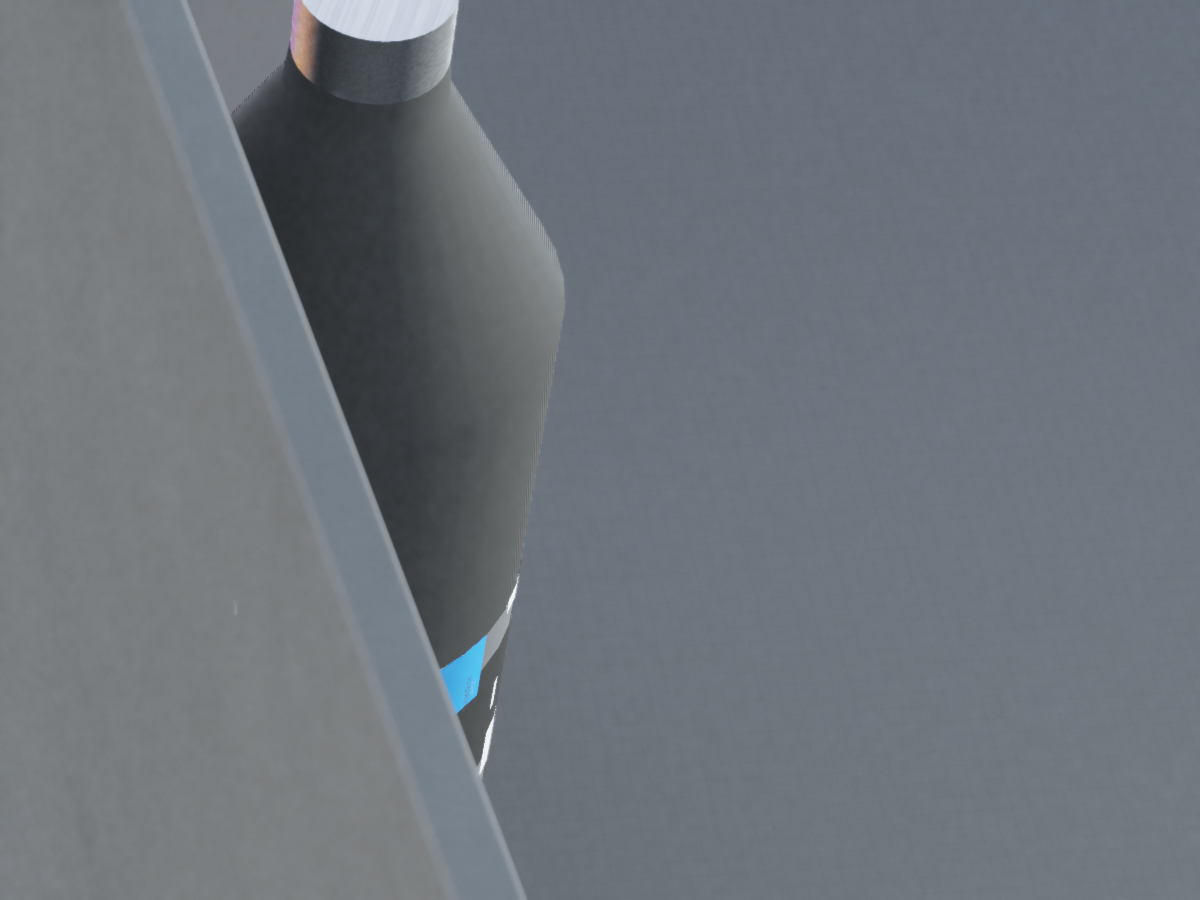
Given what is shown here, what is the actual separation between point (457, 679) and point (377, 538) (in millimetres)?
421

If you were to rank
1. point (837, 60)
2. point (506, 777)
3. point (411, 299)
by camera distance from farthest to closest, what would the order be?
point (837, 60) > point (506, 777) > point (411, 299)

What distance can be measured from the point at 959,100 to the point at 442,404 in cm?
144.5

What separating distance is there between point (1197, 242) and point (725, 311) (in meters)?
0.26

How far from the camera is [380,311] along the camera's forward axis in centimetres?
78.8

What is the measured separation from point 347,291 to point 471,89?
1.40 m

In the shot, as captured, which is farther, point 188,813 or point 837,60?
point 837,60

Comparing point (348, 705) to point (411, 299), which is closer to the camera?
point (348, 705)

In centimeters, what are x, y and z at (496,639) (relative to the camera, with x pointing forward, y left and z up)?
(88.0, 2.2, -4.0)

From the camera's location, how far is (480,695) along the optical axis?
2.918 ft

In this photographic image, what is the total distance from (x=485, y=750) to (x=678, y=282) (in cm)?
119.3

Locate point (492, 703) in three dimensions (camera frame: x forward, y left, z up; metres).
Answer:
(0.905, 0.023, -0.055)

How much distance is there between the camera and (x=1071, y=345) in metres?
2.11

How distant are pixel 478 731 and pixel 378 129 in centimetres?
17.6

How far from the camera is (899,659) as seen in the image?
6.423 ft

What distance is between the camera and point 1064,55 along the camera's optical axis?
225.1cm

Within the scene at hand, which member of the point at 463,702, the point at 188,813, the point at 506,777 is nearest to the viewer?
the point at 188,813

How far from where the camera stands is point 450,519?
82.5 cm

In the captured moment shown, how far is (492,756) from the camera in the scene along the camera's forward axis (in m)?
1.89

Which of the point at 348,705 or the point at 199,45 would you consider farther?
the point at 199,45

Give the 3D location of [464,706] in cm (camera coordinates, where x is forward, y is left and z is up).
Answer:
(88.4, 2.9, -5.4)

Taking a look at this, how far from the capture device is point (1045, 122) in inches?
87.16

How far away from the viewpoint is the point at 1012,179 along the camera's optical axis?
2.18 m
